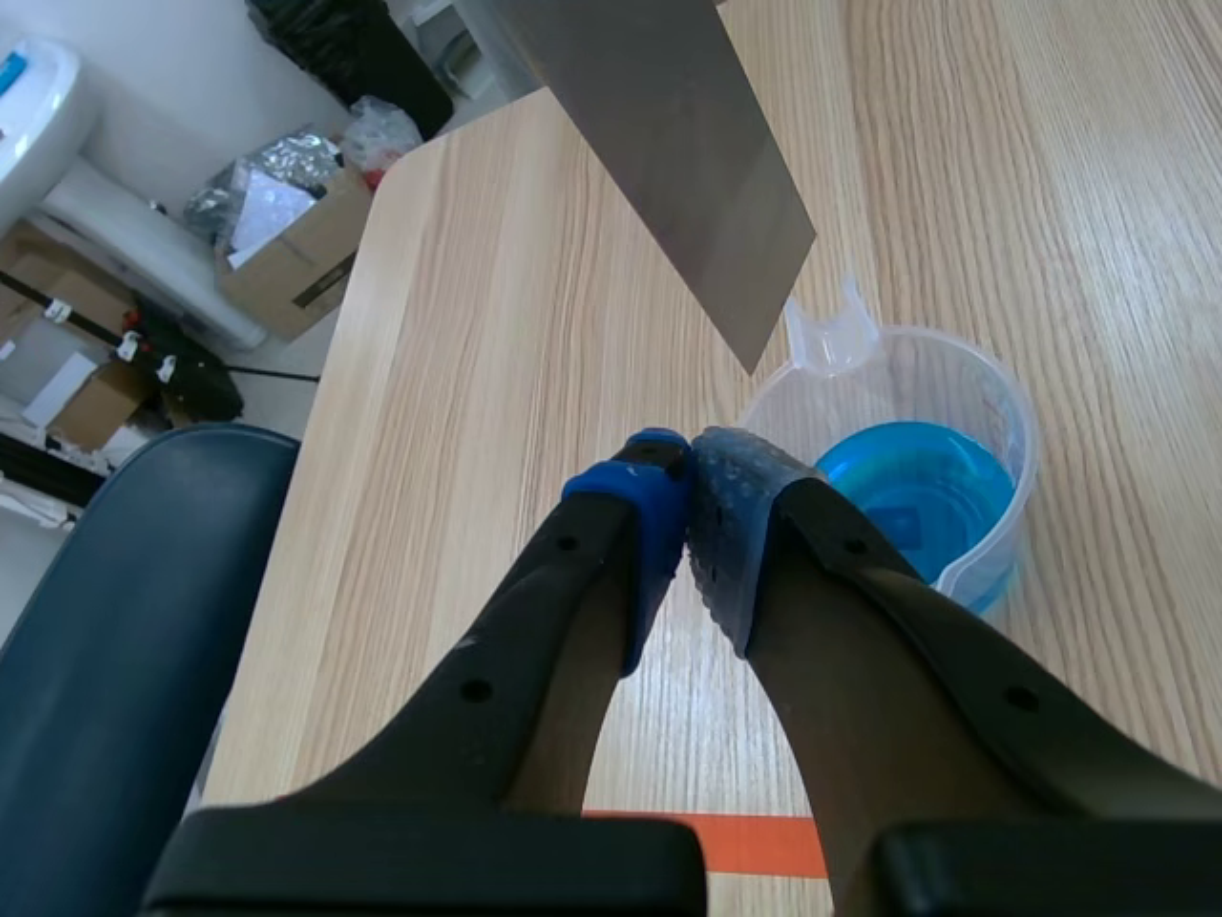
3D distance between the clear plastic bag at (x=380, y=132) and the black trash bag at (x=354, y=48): 24.9 cm.
